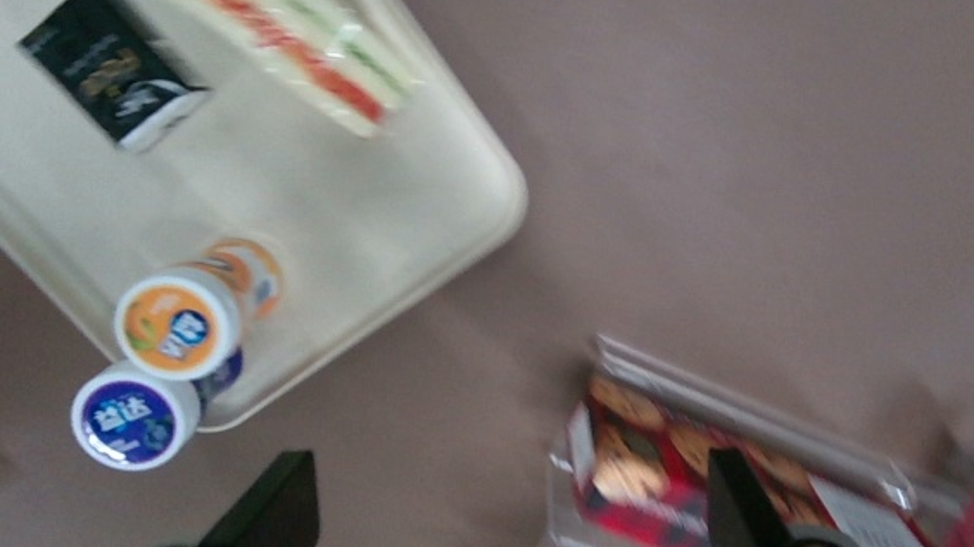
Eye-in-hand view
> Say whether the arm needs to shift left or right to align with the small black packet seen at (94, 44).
left
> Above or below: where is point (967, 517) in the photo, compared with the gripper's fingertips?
below
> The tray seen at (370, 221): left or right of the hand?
left
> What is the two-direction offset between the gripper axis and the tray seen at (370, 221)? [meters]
left by 0.105, then up by 0.025
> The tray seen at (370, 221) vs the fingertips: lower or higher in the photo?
higher
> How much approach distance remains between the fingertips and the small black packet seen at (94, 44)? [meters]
0.202
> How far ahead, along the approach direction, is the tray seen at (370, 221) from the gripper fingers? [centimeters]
24.6
